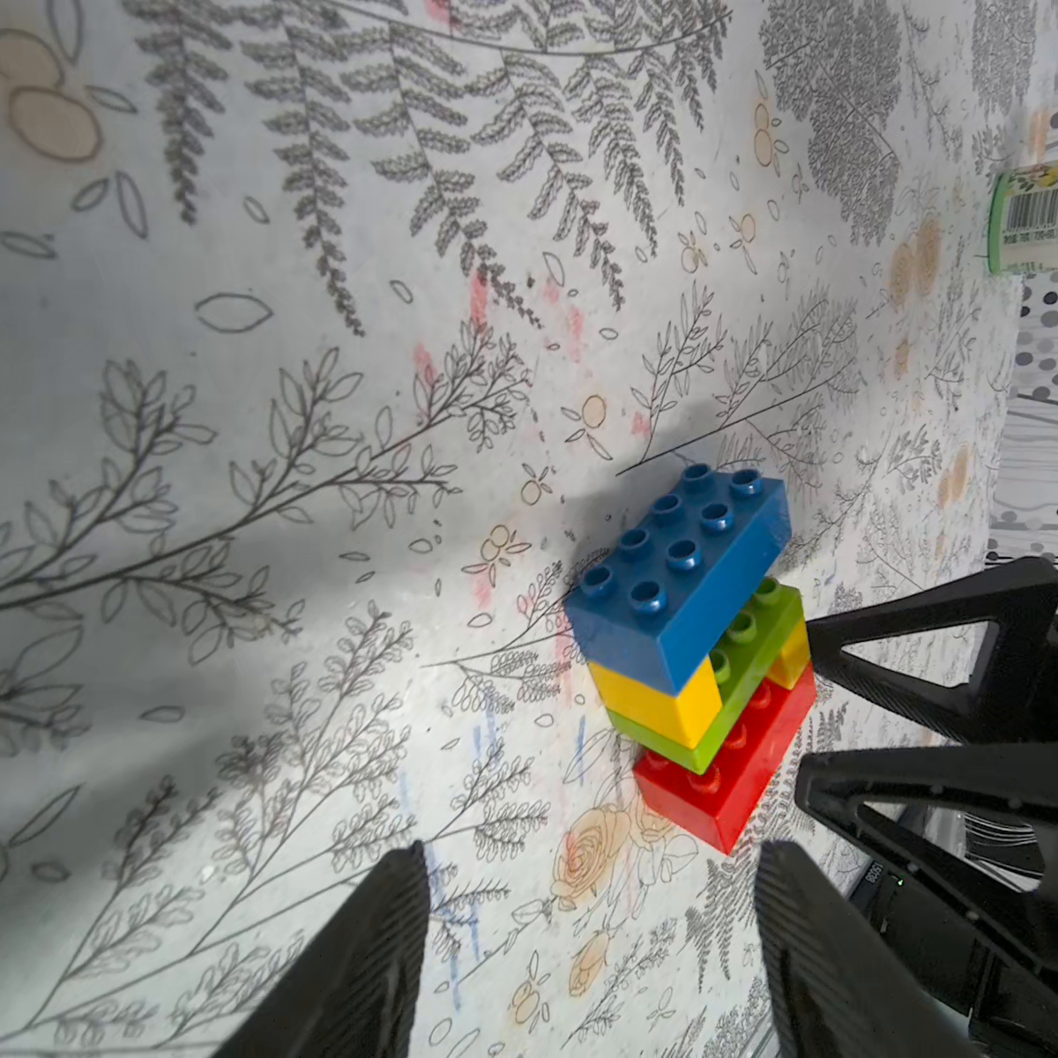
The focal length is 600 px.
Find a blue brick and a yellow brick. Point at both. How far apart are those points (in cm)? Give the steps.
Blue brick: pixel (652, 607), depth ≈ 14.1 cm
Yellow brick: pixel (675, 714), depth ≈ 14.8 cm
Gap across the image ≈ 2.6 cm
Depth gap = 14.8 - 14.1 = 0.7 cm
Straight-line distance = √(gap across the image² + depth gap²) = √(2.6² + 0.7²) = 2.7 cm
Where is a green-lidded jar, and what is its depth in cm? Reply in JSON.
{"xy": [1052, 200], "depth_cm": 36.9}
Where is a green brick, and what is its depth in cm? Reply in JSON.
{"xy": [752, 641], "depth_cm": 17.3}
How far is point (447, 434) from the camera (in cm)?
12.4
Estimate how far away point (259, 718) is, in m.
0.105
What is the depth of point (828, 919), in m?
0.075
